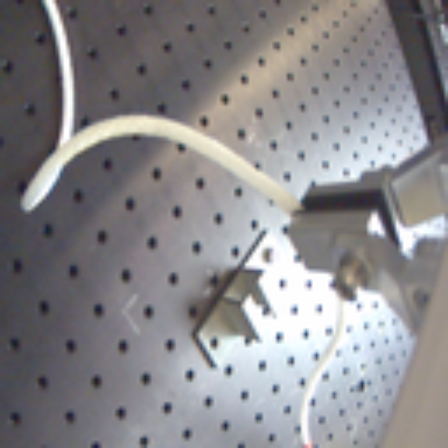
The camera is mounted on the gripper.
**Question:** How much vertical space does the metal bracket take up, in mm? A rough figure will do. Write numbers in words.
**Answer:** twenty-nine millimetres

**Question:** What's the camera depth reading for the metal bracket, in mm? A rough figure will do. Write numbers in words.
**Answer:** two hundred sixty millimetres

